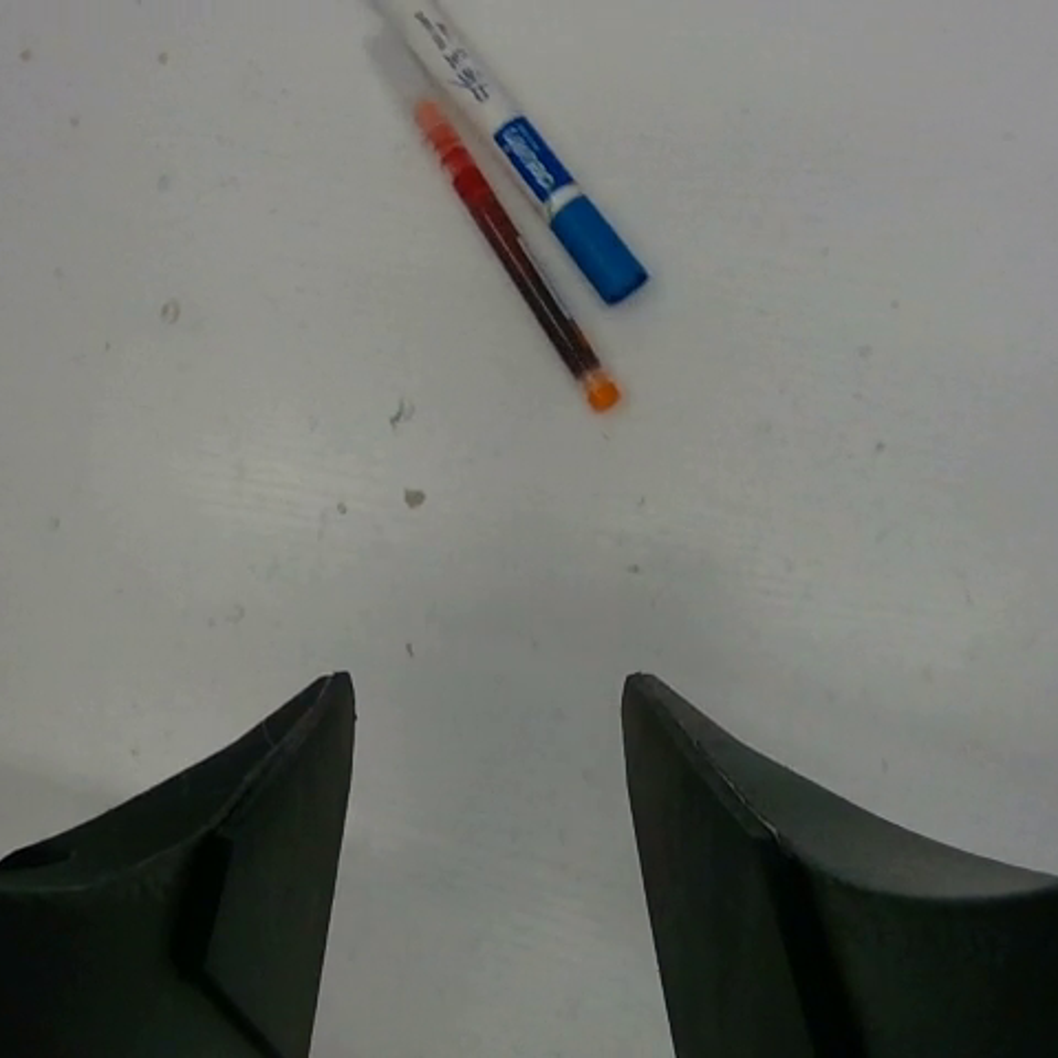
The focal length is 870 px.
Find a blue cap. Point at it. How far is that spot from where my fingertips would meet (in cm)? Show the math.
Where the fingertips would meet: at (485, 647), depth ≈ 14.9 cm
Blue cap: at (591, 241), depth ≈ 25.5 cm
Forward = object depth - fingertip depth = 25.5 - 14.9 = 10.6 cm
Right of the fingertips ≈ 3.0 cm
Down from the fingertips ≈ -10.7 cm
Distance = √(forward² + right² + down²) = √(10.6² + 3.0² + (-10.7)²) = 15.4 cm
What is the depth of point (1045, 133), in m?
0.247
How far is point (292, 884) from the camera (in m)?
0.101
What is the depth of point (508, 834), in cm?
26.2
